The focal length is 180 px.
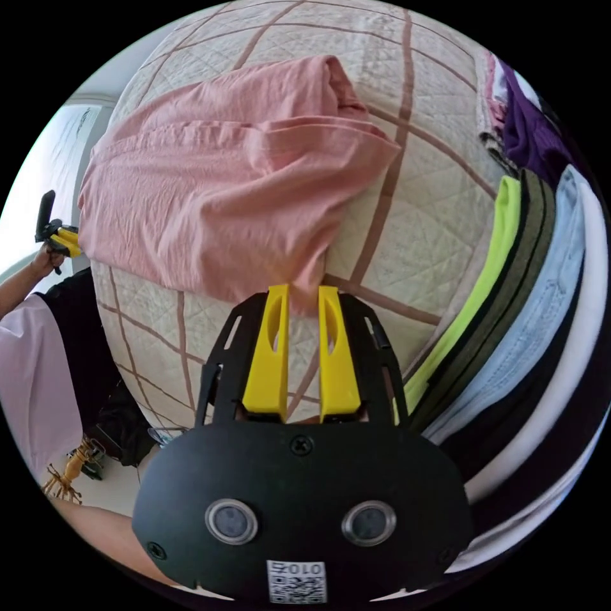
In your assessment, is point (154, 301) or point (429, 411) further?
point (154, 301)

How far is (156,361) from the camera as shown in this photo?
0.276m

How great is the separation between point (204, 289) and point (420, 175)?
241 millimetres

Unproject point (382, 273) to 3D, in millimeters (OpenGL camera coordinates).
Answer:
(77, 32, -168)

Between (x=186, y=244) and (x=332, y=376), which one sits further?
(x=186, y=244)

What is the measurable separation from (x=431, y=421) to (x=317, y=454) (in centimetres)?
17.3

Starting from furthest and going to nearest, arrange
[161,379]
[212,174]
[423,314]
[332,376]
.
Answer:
1. [161,379]
2. [423,314]
3. [212,174]
4. [332,376]

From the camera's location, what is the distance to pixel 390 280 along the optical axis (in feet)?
0.556

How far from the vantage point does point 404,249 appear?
156 millimetres

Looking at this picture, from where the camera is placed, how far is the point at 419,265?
160 millimetres

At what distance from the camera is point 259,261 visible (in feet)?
0.504

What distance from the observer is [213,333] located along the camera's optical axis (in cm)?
21.9

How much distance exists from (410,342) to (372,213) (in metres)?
0.154

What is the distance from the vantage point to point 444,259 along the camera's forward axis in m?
0.154

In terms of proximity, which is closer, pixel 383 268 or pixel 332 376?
pixel 332 376

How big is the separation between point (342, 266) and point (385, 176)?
9.9 centimetres

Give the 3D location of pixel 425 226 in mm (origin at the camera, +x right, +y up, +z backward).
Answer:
(118, 79, -144)

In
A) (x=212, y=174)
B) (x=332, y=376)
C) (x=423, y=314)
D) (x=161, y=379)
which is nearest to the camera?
(x=332, y=376)

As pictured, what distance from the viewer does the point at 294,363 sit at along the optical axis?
0.233 metres

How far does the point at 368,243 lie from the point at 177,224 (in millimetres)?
191

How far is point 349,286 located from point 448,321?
13.1 centimetres

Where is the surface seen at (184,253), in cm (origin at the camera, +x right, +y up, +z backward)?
(-12.2, 5.3, -15.3)

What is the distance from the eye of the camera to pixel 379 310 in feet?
0.600
